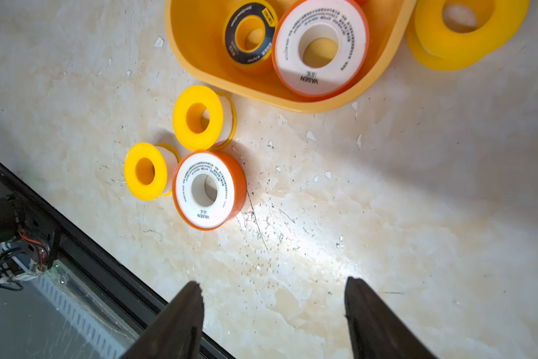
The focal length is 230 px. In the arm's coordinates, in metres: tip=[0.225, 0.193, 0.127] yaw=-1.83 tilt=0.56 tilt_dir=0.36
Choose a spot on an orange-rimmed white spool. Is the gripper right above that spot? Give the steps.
Orange-rimmed white spool: at (209, 195)
Where the gripper would land: (321, 222)
Gap right in the picture: about -0.109 m
Gap up in the picture: about 0.019 m
Picture right, in the arm's axes = (cos(yaw), sin(yaw)) = (cos(-1.83), sin(-1.83)) = (-0.256, -0.967)
Picture up, in the arm's axes = (-sin(yaw), cos(yaw)) = (0.967, -0.256)
Move = gap right * picture right + gap up * picture up = -0.109 * (-0.256, -0.967) + 0.019 * (0.967, -0.256) = (0.046, 0.101) m
New position = tip + move = (0.225, 0.193) + (0.046, 0.101) = (0.271, 0.294) m
Length of the move = sqrt(0.046^2 + 0.101^2) = 0.111 m
Lined up (within 0.02 m)? 0.111 >= 0.02, so no
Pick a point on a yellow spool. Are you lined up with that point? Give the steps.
Yellow spool: at (204, 119)
Where the gripper would land: (321, 222)
Gap right in the picture: about -0.117 m
Gap up in the picture: about 0.090 m
Picture right, in the arm's axes = (cos(yaw), sin(yaw)) = (cos(-1.83), sin(-1.83)) = (-0.256, -0.967)
Picture up, in the arm's axes = (-sin(yaw), cos(yaw)) = (0.967, -0.256)
Move = gap right * picture right + gap up * picture up = -0.117 * (-0.256, -0.967) + 0.090 * (0.967, -0.256) = (0.117, 0.090) m
New position = tip + move = (0.225, 0.193) + (0.117, 0.090) = (0.342, 0.283) m
Length of the move = sqrt(0.117^2 + 0.090^2) = 0.148 m
Lined up (within 0.02 m)? 0.148 >= 0.02, so no
